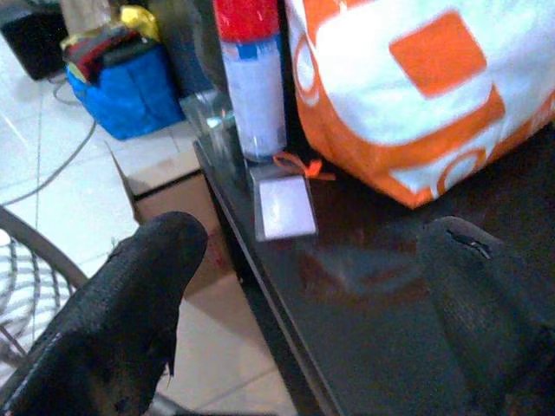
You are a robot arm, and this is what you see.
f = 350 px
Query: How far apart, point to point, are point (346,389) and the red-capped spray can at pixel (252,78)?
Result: I get 29 cm.
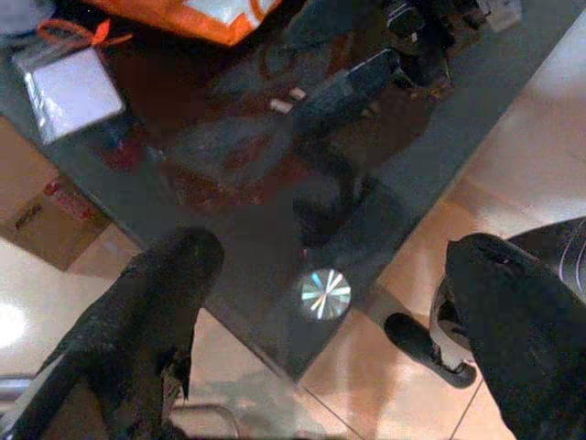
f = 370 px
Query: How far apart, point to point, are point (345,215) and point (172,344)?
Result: I get 17 cm.
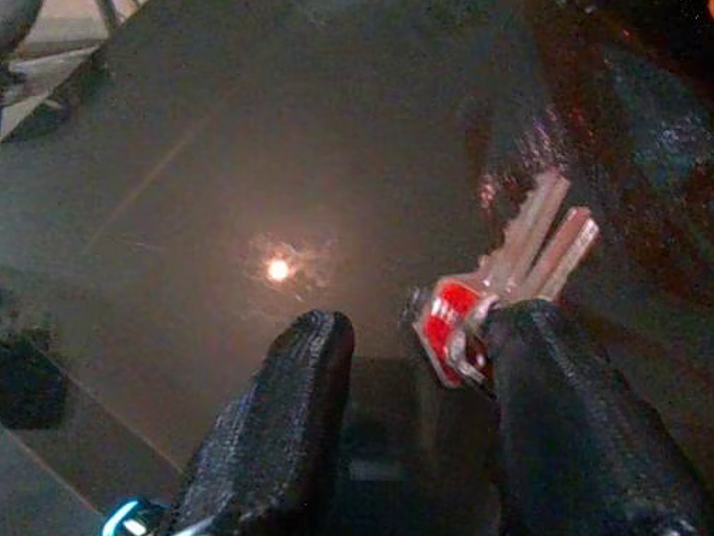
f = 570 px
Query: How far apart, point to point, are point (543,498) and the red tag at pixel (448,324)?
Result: I get 4 cm.
